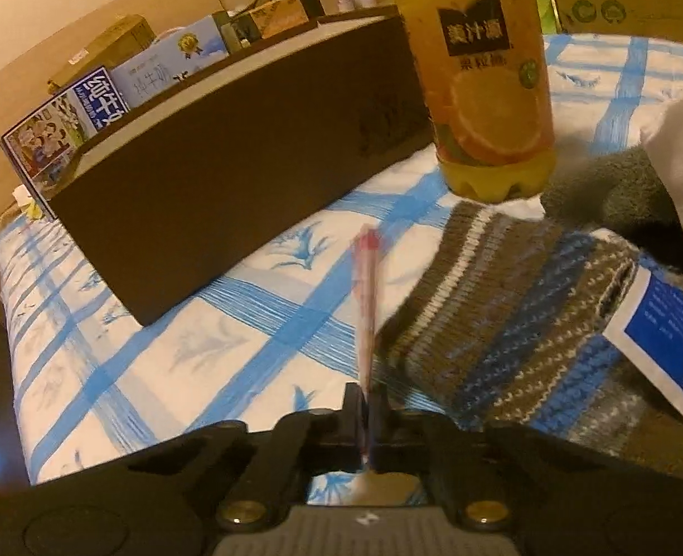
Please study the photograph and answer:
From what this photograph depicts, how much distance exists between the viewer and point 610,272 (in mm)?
130

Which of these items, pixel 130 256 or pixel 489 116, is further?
pixel 130 256

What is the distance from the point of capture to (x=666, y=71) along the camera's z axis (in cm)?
32.3

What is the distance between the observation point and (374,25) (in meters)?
0.265

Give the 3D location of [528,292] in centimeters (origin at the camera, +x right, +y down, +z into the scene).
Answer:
(7.1, 0.5, 14.6)

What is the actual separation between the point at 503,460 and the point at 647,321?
0.070 metres

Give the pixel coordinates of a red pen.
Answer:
(365, 295)

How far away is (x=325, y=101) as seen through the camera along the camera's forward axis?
0.277m

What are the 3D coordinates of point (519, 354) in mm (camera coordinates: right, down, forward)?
(63, 27, 137)

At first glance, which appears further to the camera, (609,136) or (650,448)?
(609,136)

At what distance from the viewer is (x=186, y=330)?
0.263 m

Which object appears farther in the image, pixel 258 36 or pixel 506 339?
pixel 258 36

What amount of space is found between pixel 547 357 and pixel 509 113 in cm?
15.4

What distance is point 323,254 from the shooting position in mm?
272

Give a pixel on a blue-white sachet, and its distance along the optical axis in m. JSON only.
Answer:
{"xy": [679, 351], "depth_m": 0.095}

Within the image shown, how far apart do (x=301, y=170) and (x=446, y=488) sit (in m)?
0.261

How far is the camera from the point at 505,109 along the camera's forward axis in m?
0.215

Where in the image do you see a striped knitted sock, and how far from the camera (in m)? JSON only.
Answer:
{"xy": [512, 323], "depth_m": 0.144}

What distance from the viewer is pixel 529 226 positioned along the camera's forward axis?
165 millimetres

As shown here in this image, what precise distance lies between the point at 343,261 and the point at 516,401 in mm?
151
